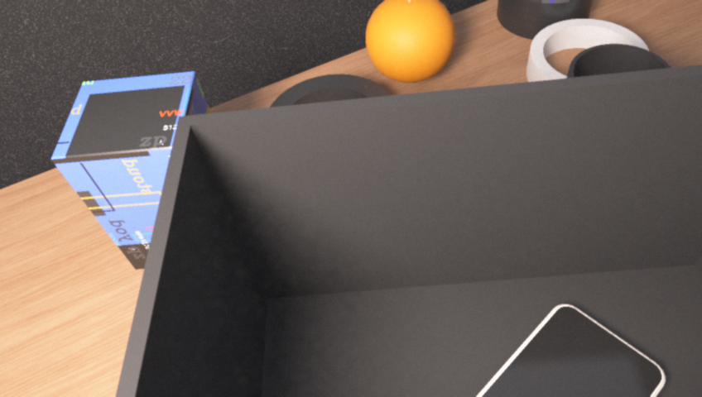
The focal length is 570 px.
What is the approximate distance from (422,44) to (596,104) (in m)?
0.229

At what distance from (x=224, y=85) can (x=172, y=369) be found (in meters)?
0.664

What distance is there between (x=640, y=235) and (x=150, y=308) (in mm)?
287

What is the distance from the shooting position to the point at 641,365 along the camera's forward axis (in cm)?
33.1

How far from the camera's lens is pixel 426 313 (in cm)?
37.4

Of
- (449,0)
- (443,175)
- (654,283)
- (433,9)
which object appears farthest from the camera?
(449,0)

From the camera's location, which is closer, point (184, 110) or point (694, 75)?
point (694, 75)

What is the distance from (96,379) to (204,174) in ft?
0.614

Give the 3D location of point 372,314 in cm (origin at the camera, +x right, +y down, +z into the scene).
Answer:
(1.4, 7.7, 37.7)

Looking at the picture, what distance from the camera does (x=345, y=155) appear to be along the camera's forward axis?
0.281 meters

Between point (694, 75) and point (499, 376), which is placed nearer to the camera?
point (694, 75)

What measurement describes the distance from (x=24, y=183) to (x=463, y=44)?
16.42 inches

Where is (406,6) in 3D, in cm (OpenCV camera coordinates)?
(4.6, -16.0, 47.1)

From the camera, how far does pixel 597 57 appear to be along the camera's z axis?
411 millimetres

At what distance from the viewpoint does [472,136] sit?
0.274m

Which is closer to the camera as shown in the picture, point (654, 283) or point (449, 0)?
point (654, 283)

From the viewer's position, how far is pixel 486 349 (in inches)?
13.94

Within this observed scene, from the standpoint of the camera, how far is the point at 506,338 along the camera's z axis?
357mm

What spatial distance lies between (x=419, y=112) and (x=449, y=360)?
170 mm

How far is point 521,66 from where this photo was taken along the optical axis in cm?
51.9

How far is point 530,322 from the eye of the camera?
1.189ft

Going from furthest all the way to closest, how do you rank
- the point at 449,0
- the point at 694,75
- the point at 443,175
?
1. the point at 449,0
2. the point at 443,175
3. the point at 694,75

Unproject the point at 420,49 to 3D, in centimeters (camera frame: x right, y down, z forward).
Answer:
(5.7, -12.3, 46.8)
